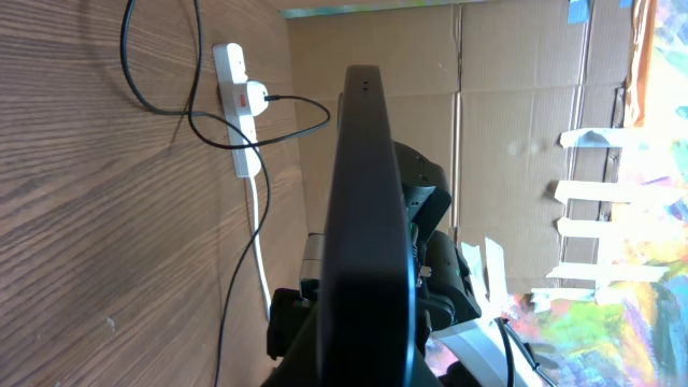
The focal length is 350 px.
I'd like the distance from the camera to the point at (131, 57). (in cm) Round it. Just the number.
34

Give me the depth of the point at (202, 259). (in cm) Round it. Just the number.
46

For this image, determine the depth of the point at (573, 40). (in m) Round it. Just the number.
0.89

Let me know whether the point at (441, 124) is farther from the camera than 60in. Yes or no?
No

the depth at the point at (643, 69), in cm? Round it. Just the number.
90

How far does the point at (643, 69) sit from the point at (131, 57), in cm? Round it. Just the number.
115

